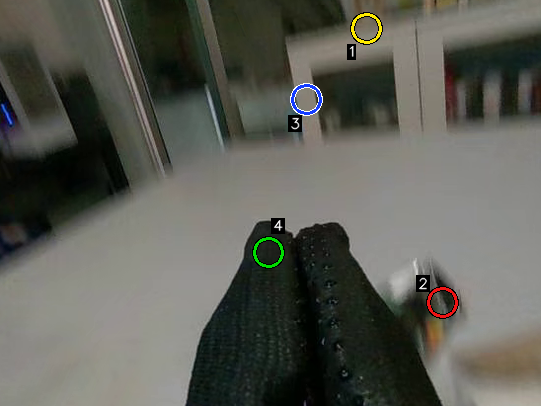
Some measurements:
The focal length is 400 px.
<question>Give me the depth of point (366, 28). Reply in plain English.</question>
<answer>Point (366, 28) sits 97.4 cm from the camera.</answer>
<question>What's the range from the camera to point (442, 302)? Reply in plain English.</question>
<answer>From the lens, point (442, 302) is about 26.5 cm away.</answer>
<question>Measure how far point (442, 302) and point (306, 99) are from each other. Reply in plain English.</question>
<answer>The vector from point (442, 302) to point (306, 99) has a length of 91.8 cm.</answer>
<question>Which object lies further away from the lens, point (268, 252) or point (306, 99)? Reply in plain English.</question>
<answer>Of point (268, 252) and point (306, 99), the more remote from the camera is point (306, 99).</answer>
